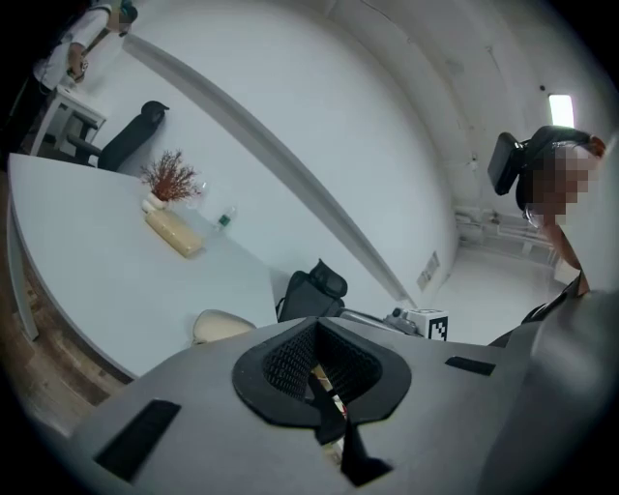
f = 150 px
**Which one is more distant from the lens: the spot at x=374, y=302 or the case located at x=221, y=326?**
The spot at x=374, y=302

**State how much farther from the camera the spot at x=328, y=258 is than the spot at x=339, y=194.**
Approximately 25 cm

**I want to know how far the spot at x=427, y=210 is from the camera.**
Approximately 147 cm

**what is distance of the spot at x=400, y=263 to the camera**
Approximately 146 cm

**Estimate the real-world distance between the case located at x=221, y=326 and the spot at x=374, y=302.**
Approximately 176 cm

